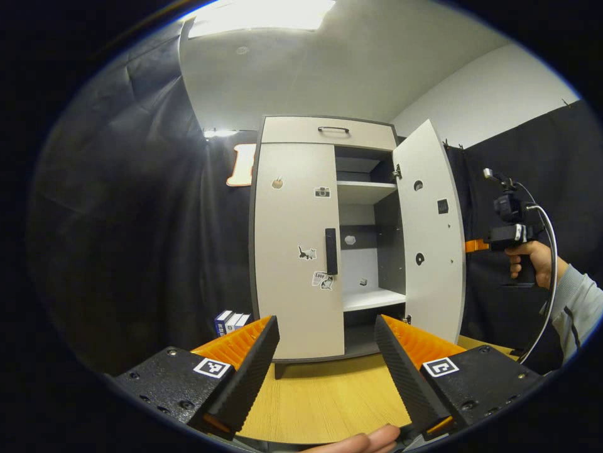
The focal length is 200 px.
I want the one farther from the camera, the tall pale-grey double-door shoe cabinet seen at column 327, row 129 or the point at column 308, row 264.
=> tall pale-grey double-door shoe cabinet seen at column 327, row 129
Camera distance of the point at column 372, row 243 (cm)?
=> 87.2
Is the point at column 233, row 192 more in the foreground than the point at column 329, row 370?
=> no
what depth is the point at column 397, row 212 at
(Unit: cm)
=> 69.4
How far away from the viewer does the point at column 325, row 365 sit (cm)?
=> 59.5
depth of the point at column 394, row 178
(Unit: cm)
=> 68.1
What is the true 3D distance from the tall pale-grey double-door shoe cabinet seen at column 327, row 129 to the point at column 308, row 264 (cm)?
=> 55.4
